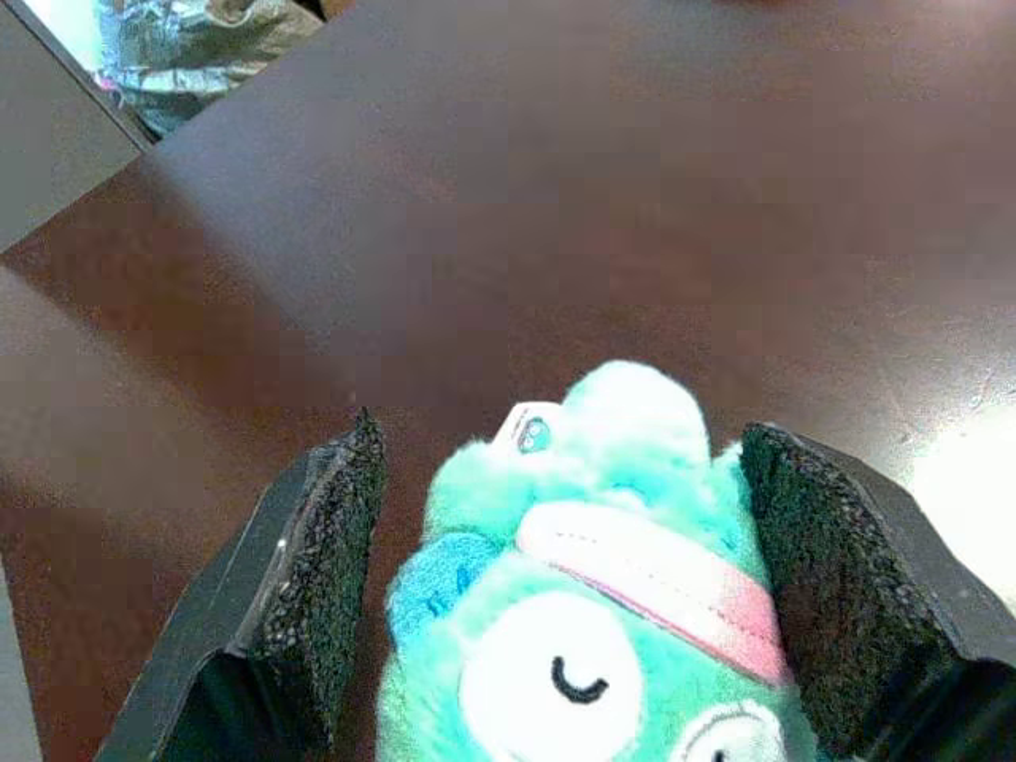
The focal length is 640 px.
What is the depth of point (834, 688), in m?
0.078
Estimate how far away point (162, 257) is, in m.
0.244
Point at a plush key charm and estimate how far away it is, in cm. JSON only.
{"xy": [589, 621], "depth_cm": 8.8}
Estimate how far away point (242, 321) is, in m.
0.205
